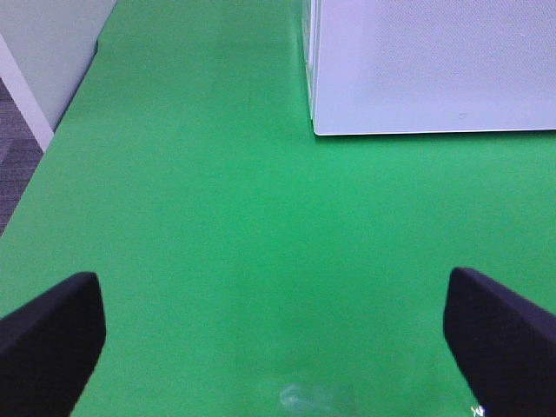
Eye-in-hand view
[request] What's the distance from my viewpoint to point 546,339?
[reply] 8.3 cm or so.
[request] How far is point 83,139 away from point 546,339?
[reply] About 58.6 cm.
[request] camera to point 309,329 distance pls
[reply] It's roughly 38.0 cm from the lens.
